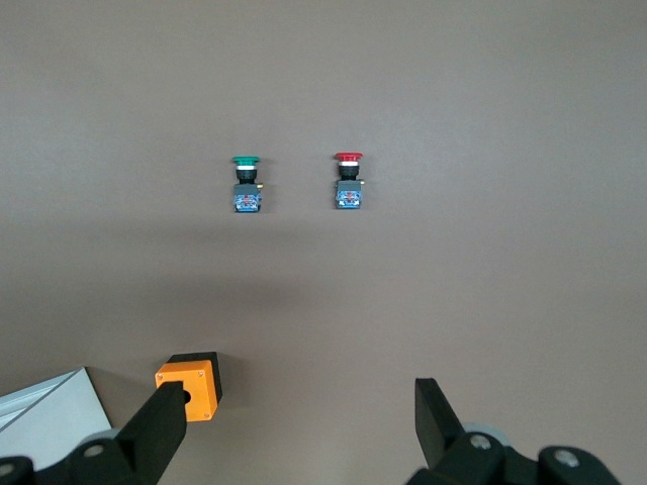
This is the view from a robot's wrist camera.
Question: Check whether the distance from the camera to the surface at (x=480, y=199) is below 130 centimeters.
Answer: yes

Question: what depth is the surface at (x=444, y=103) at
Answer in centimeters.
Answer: 55.6 centimeters

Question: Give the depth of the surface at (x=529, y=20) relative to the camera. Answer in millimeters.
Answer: 538 millimeters

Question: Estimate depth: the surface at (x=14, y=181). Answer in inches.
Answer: 22.5 inches

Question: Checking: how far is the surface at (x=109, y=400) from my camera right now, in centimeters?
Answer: 62.7 centimeters

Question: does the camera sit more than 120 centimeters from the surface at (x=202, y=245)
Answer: no

